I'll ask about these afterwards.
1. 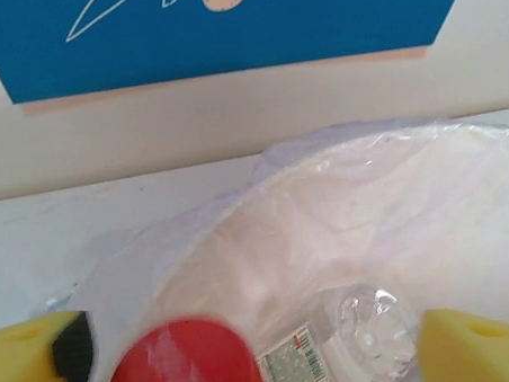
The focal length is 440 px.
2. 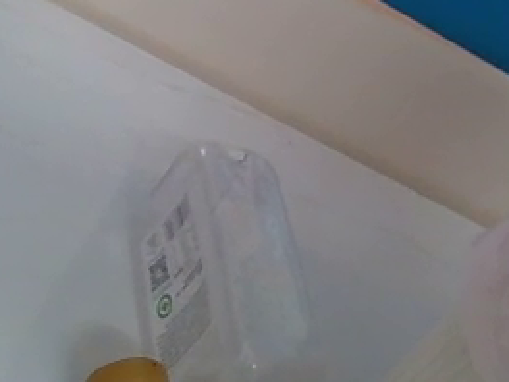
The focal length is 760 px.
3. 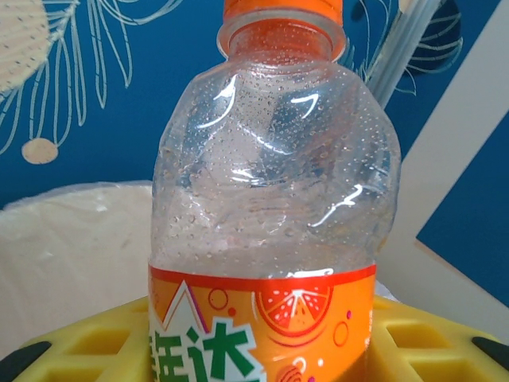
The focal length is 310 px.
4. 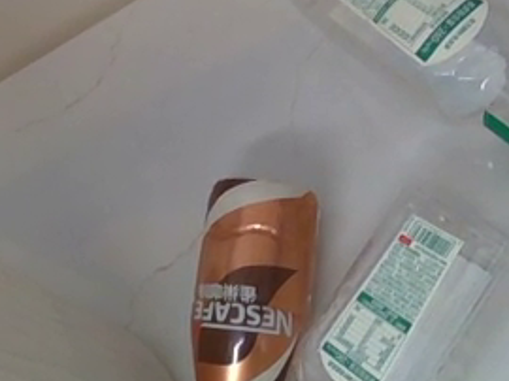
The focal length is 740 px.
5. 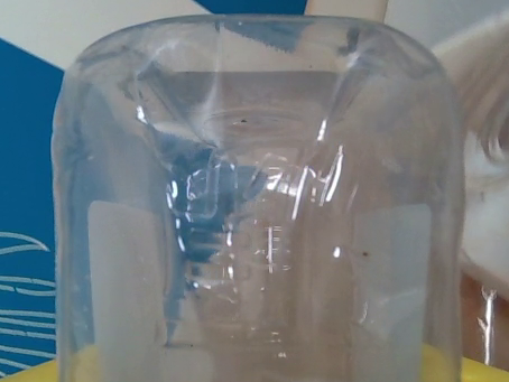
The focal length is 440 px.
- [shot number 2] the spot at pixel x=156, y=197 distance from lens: 16.9 inches
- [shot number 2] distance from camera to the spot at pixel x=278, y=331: 14.0 inches
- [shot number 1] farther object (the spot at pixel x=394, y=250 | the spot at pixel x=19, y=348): the spot at pixel x=394, y=250
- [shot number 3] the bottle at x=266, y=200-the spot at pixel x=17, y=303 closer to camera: the bottle at x=266, y=200
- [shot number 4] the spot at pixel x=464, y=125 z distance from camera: 15.7 inches
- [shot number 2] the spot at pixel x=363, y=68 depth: 22.1 inches
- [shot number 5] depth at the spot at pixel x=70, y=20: 13.7 inches
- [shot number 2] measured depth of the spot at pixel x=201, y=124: 21.4 inches
